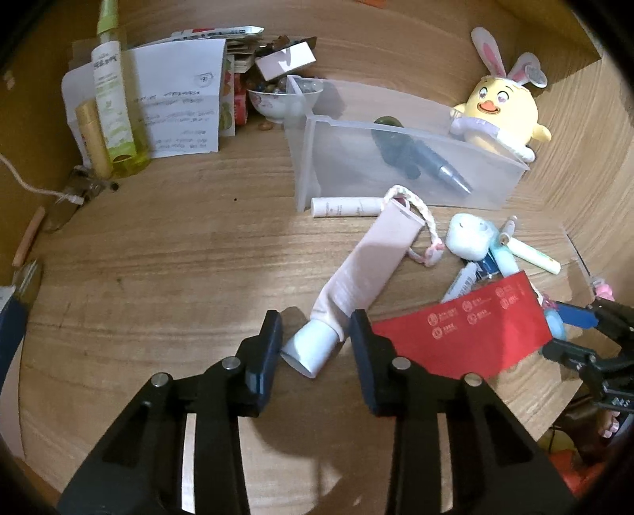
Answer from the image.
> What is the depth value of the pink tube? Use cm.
roughly 14.2 centimetres
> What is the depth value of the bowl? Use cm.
roughly 25.6 centimetres
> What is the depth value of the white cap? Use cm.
roughly 10.7 centimetres
